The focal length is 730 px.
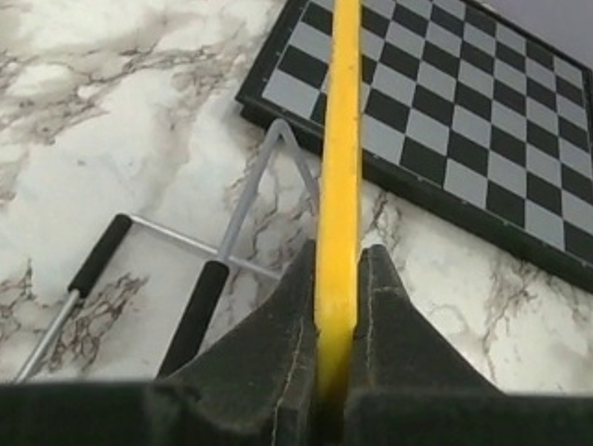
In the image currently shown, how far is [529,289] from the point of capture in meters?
0.52

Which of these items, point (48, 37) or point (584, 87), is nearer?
point (48, 37)

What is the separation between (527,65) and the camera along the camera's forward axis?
0.68m

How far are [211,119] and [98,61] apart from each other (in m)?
0.08

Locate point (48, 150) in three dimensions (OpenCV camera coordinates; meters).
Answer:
(-0.138, -0.041, 0.423)

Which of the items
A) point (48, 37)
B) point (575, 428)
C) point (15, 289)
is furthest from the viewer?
point (48, 37)

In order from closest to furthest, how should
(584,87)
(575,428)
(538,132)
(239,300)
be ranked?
(575,428) < (239,300) < (538,132) < (584,87)

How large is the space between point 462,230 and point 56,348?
0.959 ft

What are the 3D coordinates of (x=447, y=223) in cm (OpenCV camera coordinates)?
(11.1, 0.0, 52.3)

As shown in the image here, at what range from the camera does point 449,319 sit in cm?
46.7

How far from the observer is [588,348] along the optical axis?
0.50 meters

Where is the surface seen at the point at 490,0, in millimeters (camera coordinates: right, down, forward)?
(231, -264, 827)

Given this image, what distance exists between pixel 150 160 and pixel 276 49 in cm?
14.2

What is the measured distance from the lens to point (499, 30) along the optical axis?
70.2 cm

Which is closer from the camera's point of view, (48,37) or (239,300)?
(239,300)

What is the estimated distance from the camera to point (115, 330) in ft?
1.23

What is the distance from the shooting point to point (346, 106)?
13.2cm

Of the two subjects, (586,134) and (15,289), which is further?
(586,134)

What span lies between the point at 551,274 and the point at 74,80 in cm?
36.2

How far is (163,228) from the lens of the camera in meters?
0.42

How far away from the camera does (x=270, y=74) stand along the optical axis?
511mm

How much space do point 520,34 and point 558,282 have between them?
0.30 meters

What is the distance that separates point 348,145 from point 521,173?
47.3cm
